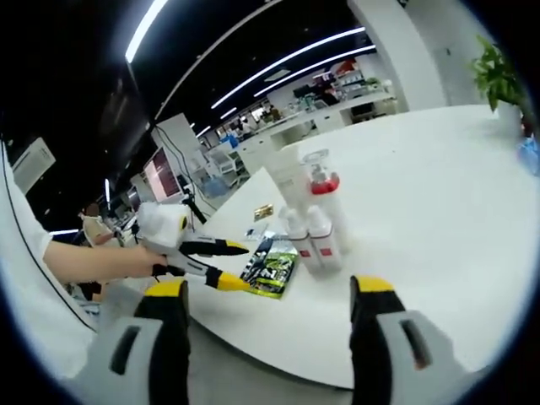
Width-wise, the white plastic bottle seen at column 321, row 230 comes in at 0.030 m.
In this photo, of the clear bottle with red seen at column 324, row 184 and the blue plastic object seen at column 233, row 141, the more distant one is the blue plastic object.
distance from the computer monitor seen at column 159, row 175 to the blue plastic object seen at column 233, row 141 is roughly 3.400 m
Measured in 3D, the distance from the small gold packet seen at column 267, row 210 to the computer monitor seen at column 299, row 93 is 5.030 m.
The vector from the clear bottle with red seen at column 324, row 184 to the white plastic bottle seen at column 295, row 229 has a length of 0.070 m.
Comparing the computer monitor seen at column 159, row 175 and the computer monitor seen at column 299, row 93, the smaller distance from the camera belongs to the computer monitor seen at column 159, row 175.
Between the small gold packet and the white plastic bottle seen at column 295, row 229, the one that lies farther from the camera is the small gold packet.
